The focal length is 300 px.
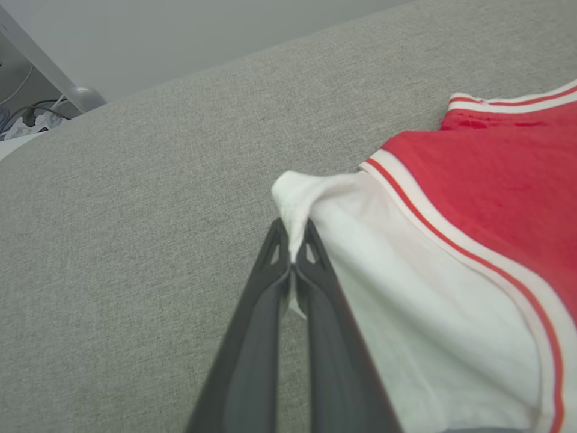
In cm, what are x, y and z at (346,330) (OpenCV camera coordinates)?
(1.3, 2.5, 6.5)

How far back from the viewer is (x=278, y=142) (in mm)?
198

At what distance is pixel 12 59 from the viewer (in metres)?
1.030

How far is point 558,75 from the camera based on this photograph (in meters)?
0.190

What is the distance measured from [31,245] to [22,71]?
123.8 centimetres

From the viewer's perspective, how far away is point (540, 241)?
13.6 centimetres

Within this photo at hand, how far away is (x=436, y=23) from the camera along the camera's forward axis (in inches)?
9.29

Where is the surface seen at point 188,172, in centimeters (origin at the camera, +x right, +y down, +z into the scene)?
(-6.9, -3.1, 19.9)

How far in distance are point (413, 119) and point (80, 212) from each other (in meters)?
0.237

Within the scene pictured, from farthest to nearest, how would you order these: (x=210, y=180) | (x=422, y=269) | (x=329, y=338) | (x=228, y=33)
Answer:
(x=228, y=33) > (x=210, y=180) > (x=422, y=269) > (x=329, y=338)

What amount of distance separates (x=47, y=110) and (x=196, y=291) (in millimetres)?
927

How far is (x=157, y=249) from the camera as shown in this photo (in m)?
0.177

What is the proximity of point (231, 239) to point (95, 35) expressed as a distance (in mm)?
443

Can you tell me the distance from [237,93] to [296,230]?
177 millimetres

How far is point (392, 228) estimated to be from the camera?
0.141m

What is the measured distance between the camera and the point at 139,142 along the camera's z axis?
22.3 centimetres

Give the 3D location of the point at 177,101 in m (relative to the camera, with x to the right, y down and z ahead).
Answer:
(-0.095, -0.098, 0.242)

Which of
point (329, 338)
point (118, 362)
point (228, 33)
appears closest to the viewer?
point (329, 338)

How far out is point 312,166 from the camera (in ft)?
0.607

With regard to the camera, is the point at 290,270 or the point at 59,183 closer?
the point at 290,270

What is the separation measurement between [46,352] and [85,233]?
0.242 feet

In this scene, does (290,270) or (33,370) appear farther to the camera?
(33,370)

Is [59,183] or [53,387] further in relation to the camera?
[59,183]
